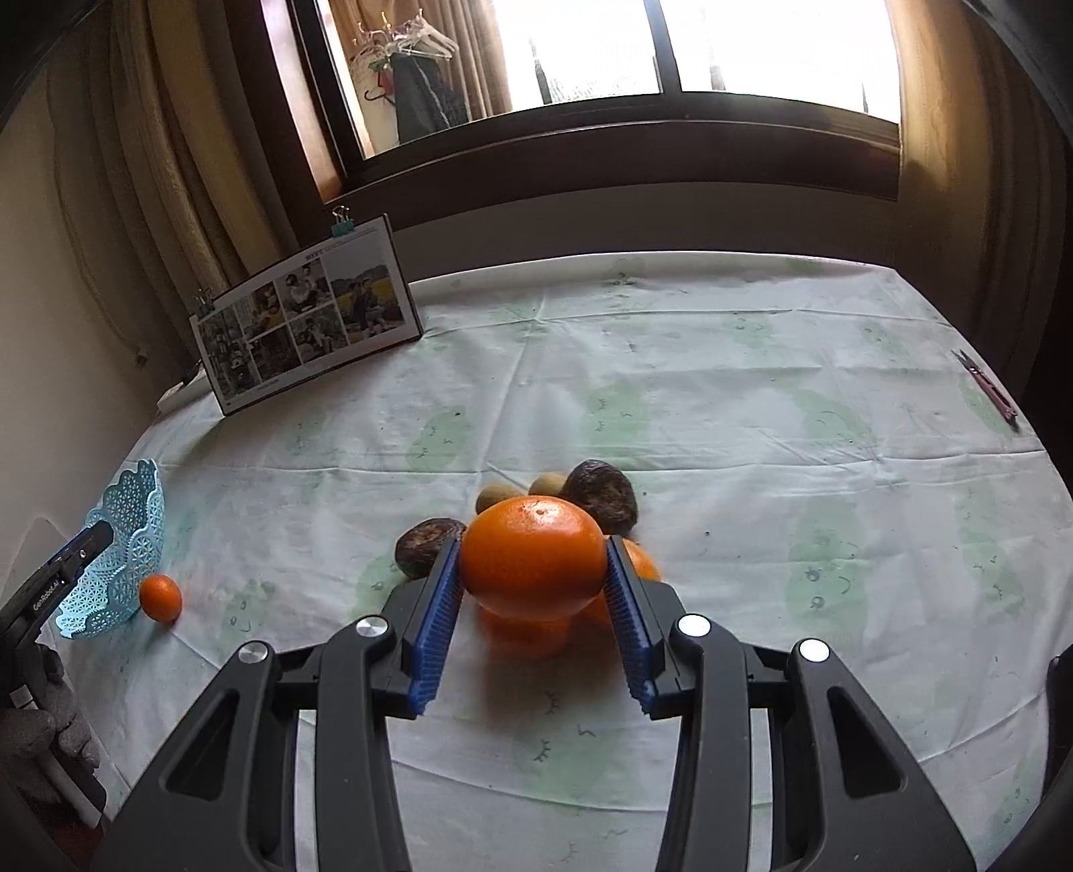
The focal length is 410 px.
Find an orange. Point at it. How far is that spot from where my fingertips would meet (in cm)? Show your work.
Where the fingertips would meet: pixel (537, 556), depth ≈ 12.9 cm
Orange: pixel (530, 555), depth ≈ 10.2 cm
Forward = object depth - fingertip depth = 10.2 - 12.9 = -2.7 cm
Right of the fingertips ≈ -0.2 cm
Down from the fingertips ≈ -0.8 cm
Distance = sqrt(forward^2 + right^2 + down^2) = sqrt((-2.7)^2 + (-0.2)^2 + (-0.8)^2) = 2.8 cm
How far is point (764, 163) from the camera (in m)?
0.505
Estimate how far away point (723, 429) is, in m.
0.238
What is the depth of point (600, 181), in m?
0.609
